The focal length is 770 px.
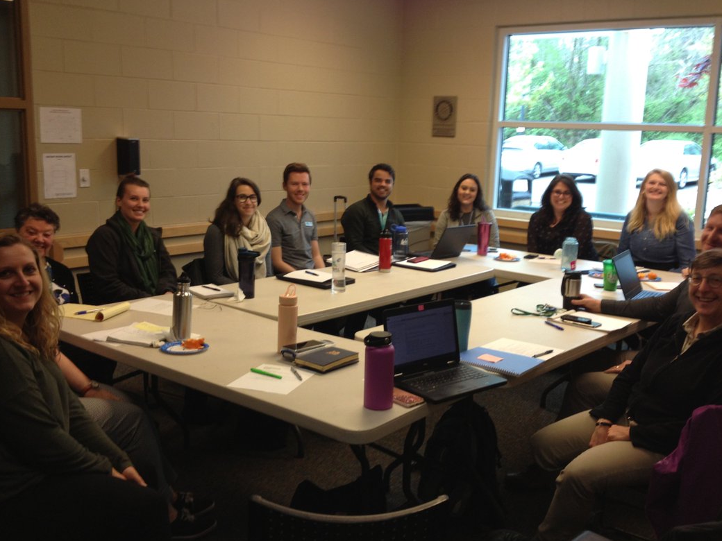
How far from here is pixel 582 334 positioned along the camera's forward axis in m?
3.08

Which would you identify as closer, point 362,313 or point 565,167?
point 362,313

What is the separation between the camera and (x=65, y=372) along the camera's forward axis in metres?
2.70

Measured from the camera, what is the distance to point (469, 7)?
21.5ft

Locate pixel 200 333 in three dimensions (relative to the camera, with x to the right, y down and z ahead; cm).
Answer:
(-61, 24, 292)

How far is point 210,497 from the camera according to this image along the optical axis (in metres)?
2.99

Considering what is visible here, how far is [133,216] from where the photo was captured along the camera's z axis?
3778 millimetres

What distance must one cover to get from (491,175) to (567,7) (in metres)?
1.49

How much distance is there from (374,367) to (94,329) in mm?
1335

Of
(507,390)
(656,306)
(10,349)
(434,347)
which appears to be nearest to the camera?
(10,349)

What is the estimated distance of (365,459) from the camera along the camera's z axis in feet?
7.63

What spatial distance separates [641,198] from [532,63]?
2.09 m

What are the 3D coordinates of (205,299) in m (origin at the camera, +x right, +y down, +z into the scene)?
(-0.71, 0.13, 3.51)

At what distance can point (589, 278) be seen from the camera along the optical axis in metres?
4.31

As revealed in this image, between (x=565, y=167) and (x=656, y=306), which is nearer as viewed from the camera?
(x=656, y=306)

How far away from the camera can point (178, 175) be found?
5.27 metres

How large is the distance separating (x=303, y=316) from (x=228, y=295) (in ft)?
1.72

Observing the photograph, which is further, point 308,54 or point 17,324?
point 308,54

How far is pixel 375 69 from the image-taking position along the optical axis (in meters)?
6.72

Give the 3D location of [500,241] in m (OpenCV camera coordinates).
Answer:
(1.21, -0.25, 6.66)

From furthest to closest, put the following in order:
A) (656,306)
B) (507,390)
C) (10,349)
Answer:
(507,390)
(656,306)
(10,349)

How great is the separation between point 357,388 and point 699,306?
111 cm

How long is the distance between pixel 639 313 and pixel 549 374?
4.60ft
